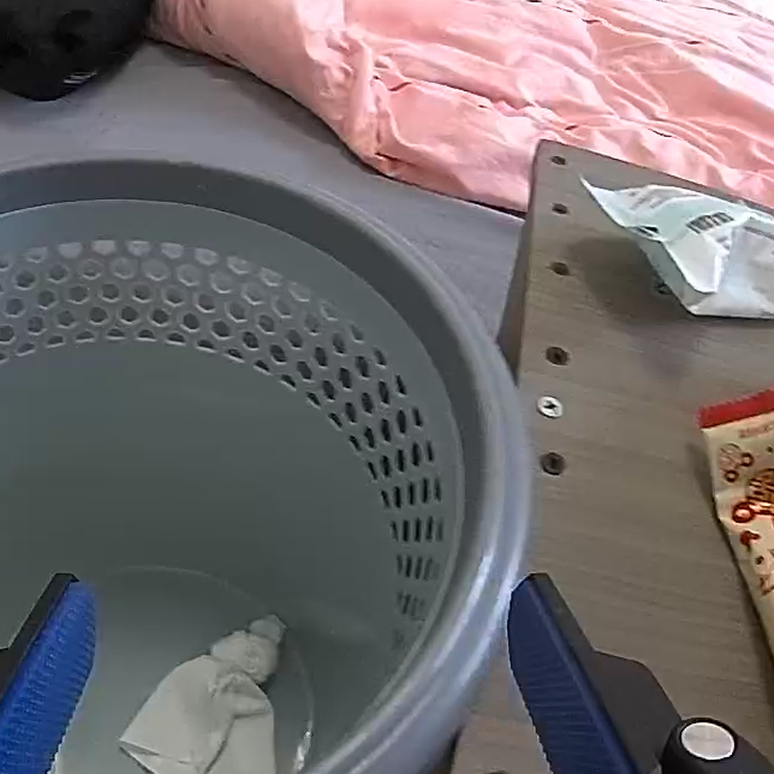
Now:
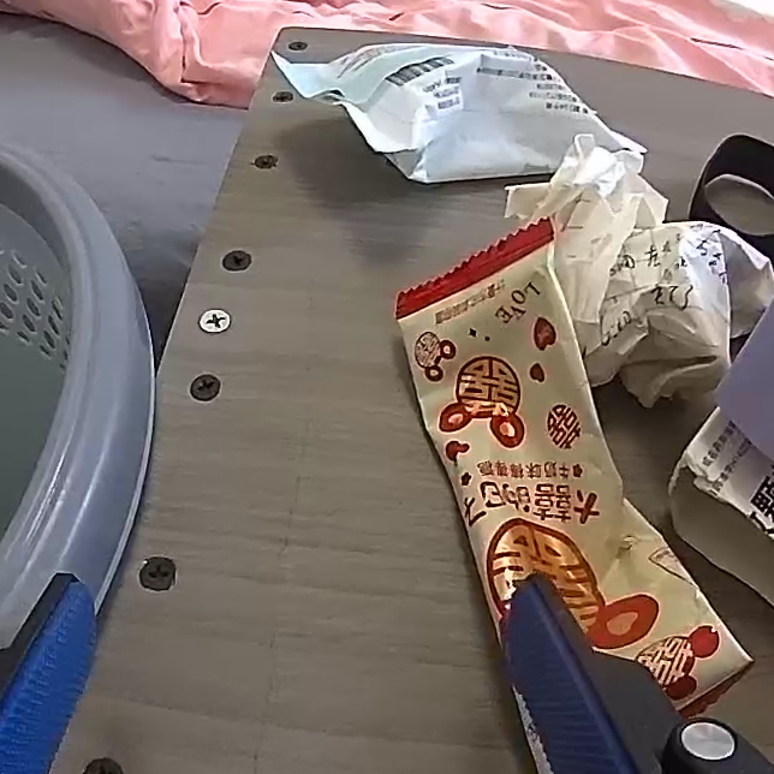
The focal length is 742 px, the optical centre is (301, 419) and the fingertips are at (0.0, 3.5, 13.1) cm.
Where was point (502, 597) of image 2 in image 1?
out of view
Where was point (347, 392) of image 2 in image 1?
[657, 483]
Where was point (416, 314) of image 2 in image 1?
[720, 427]
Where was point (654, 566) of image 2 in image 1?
out of view
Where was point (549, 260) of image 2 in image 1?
out of view
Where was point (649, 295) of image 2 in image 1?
out of view
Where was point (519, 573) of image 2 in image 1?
out of view
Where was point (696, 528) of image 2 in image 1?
out of view
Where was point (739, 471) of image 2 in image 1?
out of view
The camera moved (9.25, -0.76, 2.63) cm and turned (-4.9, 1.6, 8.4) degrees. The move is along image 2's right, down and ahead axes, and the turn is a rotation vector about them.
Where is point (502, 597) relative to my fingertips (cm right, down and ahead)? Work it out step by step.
In image 1: out of view, so can't triangulate
Estimated depth ≈ 14.0 cm
Right of the camera ≈ 4.0 cm
Down from the camera ≈ 3.5 cm
Offset = (right, down, depth) - fingertips = (4.0, 3.5, 14.0) - (0.0, 3.5, 13.1) = (4.0, 0.0, 0.9) cm
Would closing now pinch that exact spot? maybe
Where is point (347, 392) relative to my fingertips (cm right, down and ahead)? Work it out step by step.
In image 1: (657, 483)
Lens distortion: too large to triangulate
Estimated depth ≈ 18.5 cm
Right of the camera = (x - centre x) × depth / focal length = (347 - 301) × 18.5 / 742 = 1.1 cm
Down from the camera = (y - centre y) × depth / focal length = (392 - 419) × 18.5 / 742 = -0.7 cm
Offset = (right, down, depth) - fingertips = (1.1, -0.7, 18.5) - (0.0, 3.5, 13.1) = (1.1, -4.2, 5.4) cm
Would closing now pinch that exact spot? no
